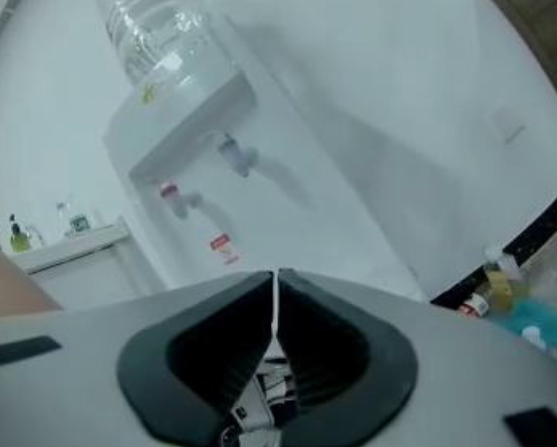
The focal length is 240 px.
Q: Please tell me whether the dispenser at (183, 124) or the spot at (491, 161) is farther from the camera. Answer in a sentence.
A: Between the dispenser at (183, 124) and the spot at (491, 161), the one lying at greater depth is the spot at (491, 161).
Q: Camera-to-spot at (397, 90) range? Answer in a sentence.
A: The distance from the camera to the spot at (397, 90) is 49.6 cm.
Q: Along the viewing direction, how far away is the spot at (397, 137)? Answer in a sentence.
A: The spot at (397, 137) sits 53.0 cm from the camera.
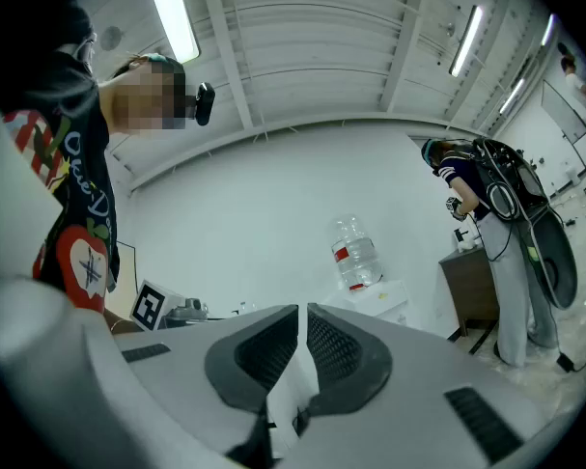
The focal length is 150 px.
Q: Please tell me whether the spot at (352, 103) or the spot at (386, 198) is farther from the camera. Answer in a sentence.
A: Between the spot at (352, 103) and the spot at (386, 198), the one lying at greater depth is the spot at (352, 103).
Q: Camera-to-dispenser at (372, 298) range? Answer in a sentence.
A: The distance from the camera to the dispenser at (372, 298) is 60.0 cm.
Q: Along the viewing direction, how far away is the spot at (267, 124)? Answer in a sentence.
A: The spot at (267, 124) sits 138.3 cm from the camera.
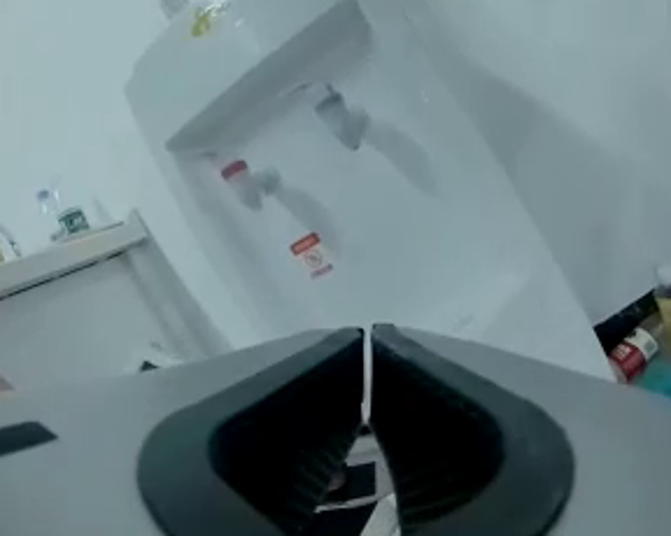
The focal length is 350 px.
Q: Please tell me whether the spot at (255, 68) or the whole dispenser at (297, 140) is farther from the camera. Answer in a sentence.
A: Between the spot at (255, 68) and the whole dispenser at (297, 140), the one lying at greater depth is the whole dispenser at (297, 140).
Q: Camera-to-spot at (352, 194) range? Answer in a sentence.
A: The distance from the camera to the spot at (352, 194) is 32.8 cm.
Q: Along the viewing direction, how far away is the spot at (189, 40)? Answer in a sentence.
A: The spot at (189, 40) sits 28.1 cm from the camera.
